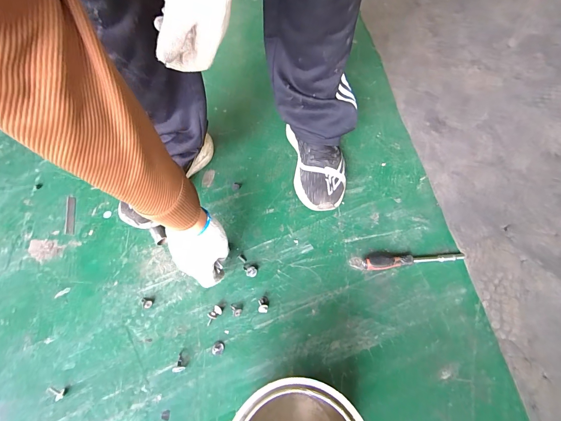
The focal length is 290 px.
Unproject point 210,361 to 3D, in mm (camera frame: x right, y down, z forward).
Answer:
(-115, 248, 476)

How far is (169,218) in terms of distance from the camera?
0.365 meters

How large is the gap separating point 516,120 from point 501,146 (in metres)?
0.101

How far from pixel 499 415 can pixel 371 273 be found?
0.265 meters

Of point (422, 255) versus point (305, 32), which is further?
point (422, 255)

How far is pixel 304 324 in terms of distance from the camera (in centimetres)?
50.0

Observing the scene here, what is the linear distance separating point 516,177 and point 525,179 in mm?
15

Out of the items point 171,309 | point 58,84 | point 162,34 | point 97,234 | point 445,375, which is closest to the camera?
point 58,84

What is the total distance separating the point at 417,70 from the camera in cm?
80.9

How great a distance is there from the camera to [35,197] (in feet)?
2.159

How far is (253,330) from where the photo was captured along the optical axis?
19.66 inches

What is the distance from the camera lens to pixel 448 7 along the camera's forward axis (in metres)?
0.946

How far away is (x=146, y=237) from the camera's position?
59.3cm

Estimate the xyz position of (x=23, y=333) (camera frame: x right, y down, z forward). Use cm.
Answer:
(-45.6, 21.9, 51.5)

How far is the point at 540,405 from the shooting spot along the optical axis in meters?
0.413

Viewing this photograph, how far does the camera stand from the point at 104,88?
0.242 meters

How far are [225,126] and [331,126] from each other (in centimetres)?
29.3

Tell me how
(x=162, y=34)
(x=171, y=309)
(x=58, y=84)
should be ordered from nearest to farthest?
(x=58, y=84) → (x=162, y=34) → (x=171, y=309)

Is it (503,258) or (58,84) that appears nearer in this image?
(58,84)

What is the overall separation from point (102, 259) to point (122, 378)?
227 millimetres

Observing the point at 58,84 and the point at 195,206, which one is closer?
the point at 58,84

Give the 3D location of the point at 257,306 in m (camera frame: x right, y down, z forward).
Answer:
(-0.041, 0.171, 0.515)

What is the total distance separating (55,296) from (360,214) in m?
0.610
